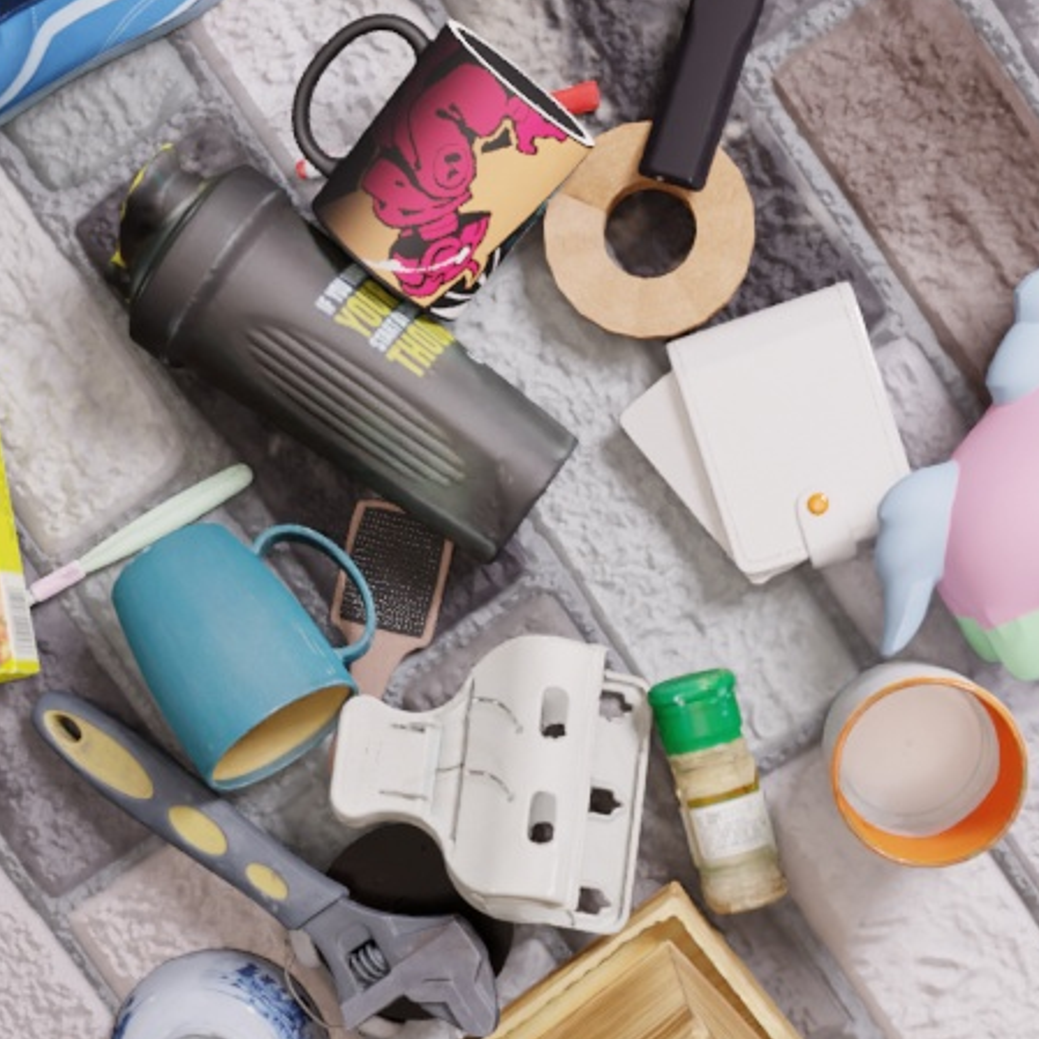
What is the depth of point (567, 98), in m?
0.962
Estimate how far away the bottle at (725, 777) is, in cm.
98.2
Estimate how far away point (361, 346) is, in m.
0.904
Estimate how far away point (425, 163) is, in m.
0.887
